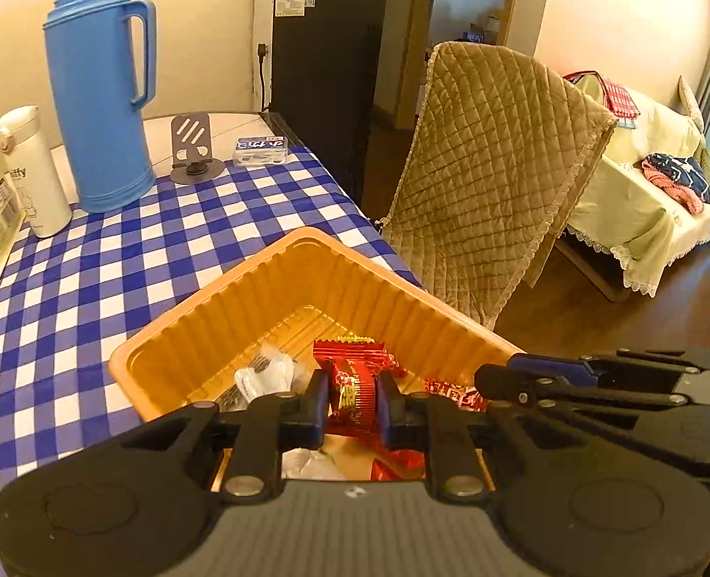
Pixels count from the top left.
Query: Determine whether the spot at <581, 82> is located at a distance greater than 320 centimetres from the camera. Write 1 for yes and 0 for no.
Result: 0
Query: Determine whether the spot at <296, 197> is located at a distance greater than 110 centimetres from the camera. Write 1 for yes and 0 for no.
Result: 0
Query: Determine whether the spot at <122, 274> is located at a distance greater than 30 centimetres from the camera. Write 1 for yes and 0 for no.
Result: 1
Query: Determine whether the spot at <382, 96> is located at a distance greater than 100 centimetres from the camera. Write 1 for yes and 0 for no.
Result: 1
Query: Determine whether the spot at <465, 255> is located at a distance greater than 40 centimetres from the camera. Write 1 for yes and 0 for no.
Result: 1
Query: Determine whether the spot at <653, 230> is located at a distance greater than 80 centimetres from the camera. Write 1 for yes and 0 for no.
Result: 1
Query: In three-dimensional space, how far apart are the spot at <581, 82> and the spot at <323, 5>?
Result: Approximately 134.9 centimetres.
